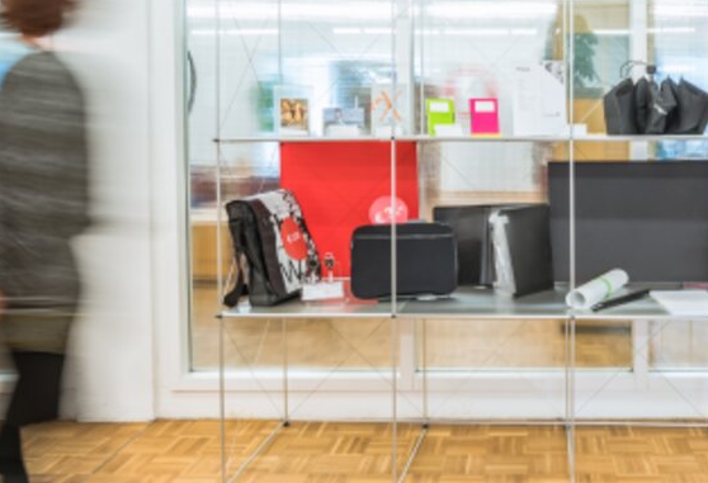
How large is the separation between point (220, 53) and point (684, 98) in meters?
2.14

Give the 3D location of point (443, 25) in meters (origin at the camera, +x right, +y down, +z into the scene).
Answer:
(0.42, -1.00, 3.78)

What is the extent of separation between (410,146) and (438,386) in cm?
112

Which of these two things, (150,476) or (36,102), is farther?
(150,476)

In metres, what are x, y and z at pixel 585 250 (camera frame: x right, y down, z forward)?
(0.95, 0.04, 3.27)

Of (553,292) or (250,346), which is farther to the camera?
(250,346)

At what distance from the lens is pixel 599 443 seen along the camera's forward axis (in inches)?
137

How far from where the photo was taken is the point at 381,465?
11.2ft

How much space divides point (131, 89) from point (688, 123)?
2500 millimetres

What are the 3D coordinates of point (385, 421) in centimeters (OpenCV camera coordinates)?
(16, 84, 394)

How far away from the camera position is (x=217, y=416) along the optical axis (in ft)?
13.4

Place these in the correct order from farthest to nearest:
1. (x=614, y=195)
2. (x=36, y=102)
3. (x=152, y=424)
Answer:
1. (x=152, y=424)
2. (x=614, y=195)
3. (x=36, y=102)

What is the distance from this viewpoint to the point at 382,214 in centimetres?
359

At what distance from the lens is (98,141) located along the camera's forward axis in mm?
2020

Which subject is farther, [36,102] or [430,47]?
[430,47]

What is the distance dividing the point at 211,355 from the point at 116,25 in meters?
1.58

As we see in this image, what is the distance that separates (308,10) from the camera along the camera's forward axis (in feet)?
12.9

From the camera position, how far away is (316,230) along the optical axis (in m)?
3.74

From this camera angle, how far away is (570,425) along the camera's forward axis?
308cm

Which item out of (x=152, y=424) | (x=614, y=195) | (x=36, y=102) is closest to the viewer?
(x=36, y=102)

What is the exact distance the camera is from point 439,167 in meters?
3.79

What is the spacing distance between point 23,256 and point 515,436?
2367 mm

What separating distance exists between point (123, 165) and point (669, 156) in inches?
98.2
